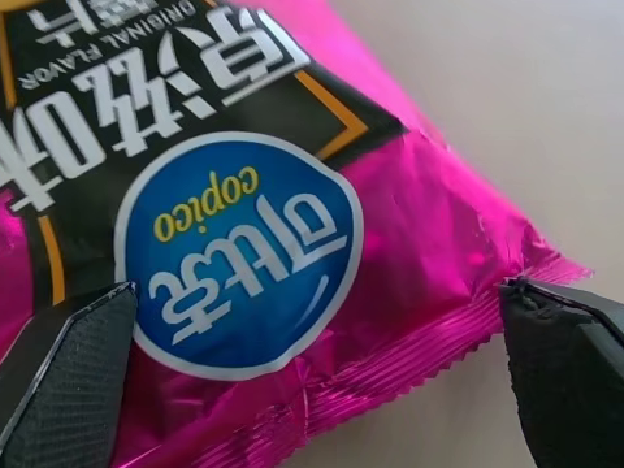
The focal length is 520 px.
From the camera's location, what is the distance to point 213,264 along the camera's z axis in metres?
0.098

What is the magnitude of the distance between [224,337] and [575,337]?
2.31 inches

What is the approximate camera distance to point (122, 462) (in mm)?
86

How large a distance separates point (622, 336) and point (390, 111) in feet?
0.203

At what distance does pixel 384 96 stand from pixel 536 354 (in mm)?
61

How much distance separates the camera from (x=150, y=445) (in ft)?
0.292

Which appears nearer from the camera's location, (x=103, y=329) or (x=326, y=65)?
(x=103, y=329)

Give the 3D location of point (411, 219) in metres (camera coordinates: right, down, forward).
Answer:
(0.020, -0.003, 0.105)

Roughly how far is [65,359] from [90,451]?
0.016 metres

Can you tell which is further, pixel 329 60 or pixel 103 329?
pixel 329 60

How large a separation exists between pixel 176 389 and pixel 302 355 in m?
0.026

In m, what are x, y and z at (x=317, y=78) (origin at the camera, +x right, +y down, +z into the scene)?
(0.001, -0.034, 0.116)

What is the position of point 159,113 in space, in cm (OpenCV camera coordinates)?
(-3.3, -2.6, 10.8)

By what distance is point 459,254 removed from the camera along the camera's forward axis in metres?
0.104

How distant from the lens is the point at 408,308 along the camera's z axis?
3.95 inches

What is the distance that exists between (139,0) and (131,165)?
0.045 m

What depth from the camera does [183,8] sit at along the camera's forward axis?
0.399ft

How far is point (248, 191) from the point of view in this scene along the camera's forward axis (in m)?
0.103

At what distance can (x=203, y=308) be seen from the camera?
3.87 inches

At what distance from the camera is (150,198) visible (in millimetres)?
101
